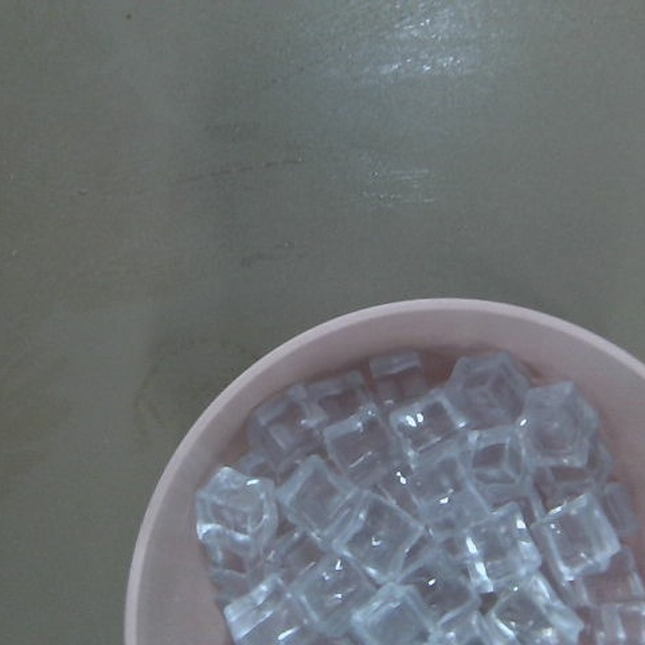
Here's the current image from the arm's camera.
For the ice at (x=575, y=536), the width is 2.7 cm.
